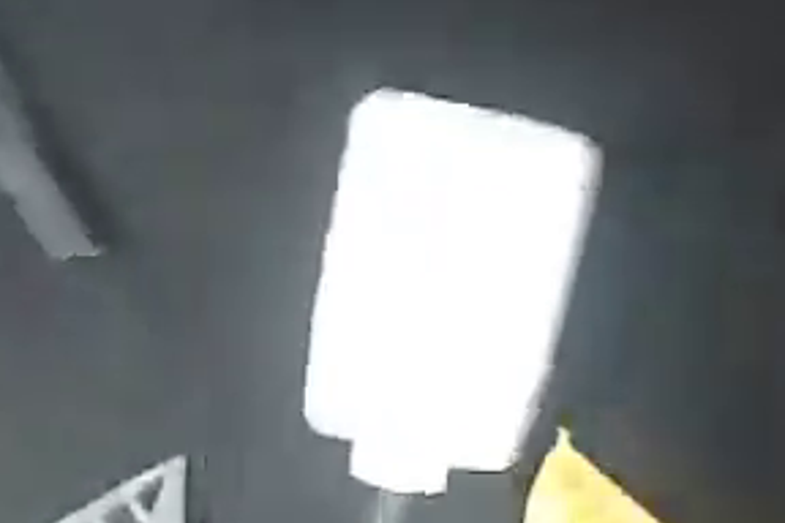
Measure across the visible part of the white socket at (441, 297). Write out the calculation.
Physical size ≈ 5.1 cm
Endpoints: (400, 490), (482, 110)
Size in the image = √((482 - 400)² + (490 - 110)²) = 389 px
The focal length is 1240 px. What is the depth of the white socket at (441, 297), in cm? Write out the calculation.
Distance = focal length · physical size / size in the image = 1240 · 5.1 / 389 = 16.3 cm
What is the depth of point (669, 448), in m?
0.190
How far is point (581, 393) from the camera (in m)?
0.191
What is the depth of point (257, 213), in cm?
19.5
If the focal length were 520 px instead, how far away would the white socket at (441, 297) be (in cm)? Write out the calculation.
Distance = focal length · physical size / size in the image = 520 · 5.1 / 389 = 6.8 cm
